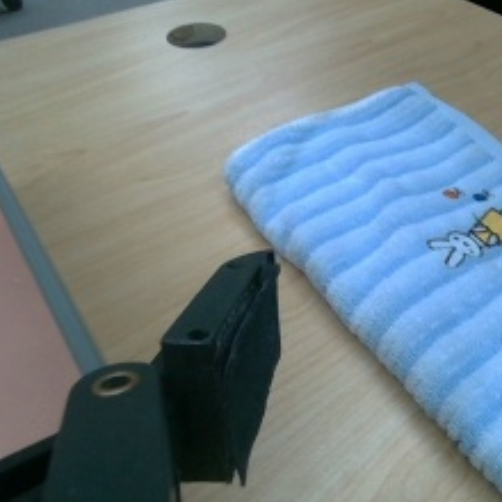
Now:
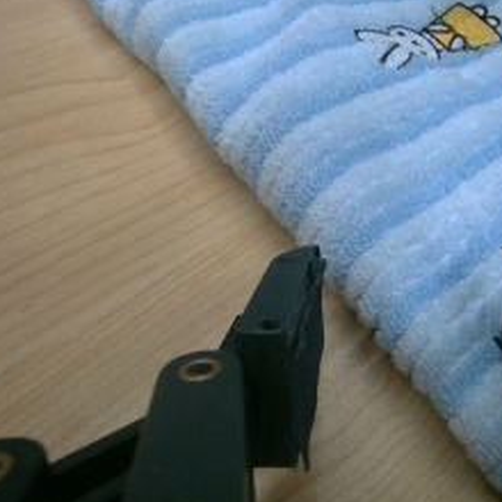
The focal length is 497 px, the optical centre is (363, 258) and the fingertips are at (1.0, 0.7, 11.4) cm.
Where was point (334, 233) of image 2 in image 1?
[429, 383]
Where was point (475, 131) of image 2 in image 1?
out of view
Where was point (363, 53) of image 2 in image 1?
[435, 259]
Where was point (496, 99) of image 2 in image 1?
out of view
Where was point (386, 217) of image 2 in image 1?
[460, 372]
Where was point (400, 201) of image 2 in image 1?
[467, 361]
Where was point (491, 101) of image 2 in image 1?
out of view
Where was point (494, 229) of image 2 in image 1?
out of view
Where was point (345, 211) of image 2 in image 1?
[435, 369]
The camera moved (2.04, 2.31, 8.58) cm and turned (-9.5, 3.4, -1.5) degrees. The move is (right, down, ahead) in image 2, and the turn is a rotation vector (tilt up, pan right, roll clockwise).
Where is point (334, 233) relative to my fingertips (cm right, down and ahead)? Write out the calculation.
Match in image 1: (429, 383)
Lens distortion: small
Corrected for the turn = (429, 383) rotated by (9.5, -3.4, 1.5) degrees = (396, 299)
Shift in y = 299 − 233 = 66 px
Pixels from centre = 299 − 258 = 41 px
Depth = (focal length × move down − pixels from centre × move ahead) / shift = (497 × 2.31 − 41 × 8.58) / 66 = (1148.07 − 351.78) / 66 = 796.29 / 66 = 12.1 cm
Right of the camera = (x − centre x) × depth / focal length = (334 − 363) × 12.1 / 497 = -0.7 cm
Down from the camera = (y − centre y) × depth / focal length = (233 − 258) × 12.1 / 497 = -0.6 cm
Offset = (right, down, depth) − fingertips = (-0.7, -0.6, 12.1) − (1.0, 0.7, 11.4) = (-1.7, -1.3, 0.7) cm
If I closed now, would that point be between the fingertips? maybe
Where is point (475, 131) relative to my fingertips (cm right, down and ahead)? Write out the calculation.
Match in image 1: out of view, so can't triangulate
Depth by eye ≈ 14.2 cm
Right of the camera = (x − centre x) × depth / focal length = (475 − 363) × 14.2 / 497 = 3.2 cm
Down from the camera = (y − centre y) × depth / focal length = (131 − 258) × 14.2 / 497 = -3.6 cm
Offset = (right, down, depth) − fingertips = (3.2, -3.6, 14.2) − (1.0, 0.7, 11.4) = (2.2, -4.3, 2.8) cm
If I closed now, would that point be between the fingertips? no
